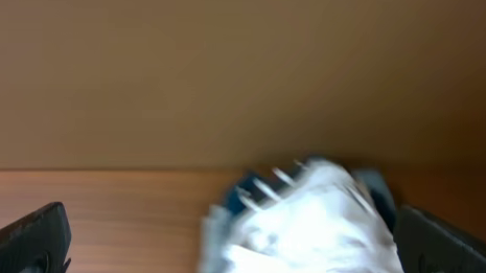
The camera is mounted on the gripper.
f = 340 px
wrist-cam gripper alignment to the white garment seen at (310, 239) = 78mm to the right, 228mm down
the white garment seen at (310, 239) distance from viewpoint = 374mm
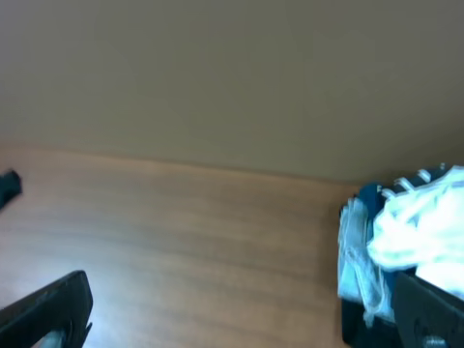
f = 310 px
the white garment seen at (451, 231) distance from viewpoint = 399mm
